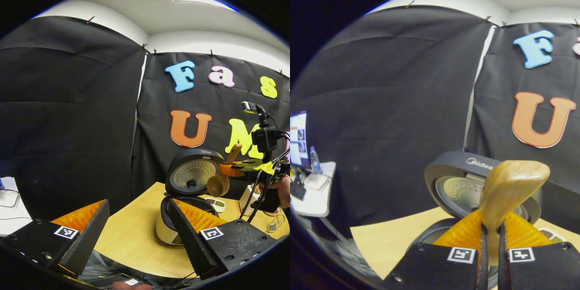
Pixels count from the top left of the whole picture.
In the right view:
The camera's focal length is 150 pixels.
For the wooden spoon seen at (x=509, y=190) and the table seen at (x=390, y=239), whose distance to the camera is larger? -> The table
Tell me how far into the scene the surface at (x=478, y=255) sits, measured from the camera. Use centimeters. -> Roughly 5.5 centimeters
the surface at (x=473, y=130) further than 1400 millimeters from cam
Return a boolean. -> False
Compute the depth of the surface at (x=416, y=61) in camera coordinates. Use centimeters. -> Roughly 87.3 centimeters
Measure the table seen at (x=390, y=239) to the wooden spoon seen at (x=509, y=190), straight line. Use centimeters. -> Roughly 55.5 centimeters
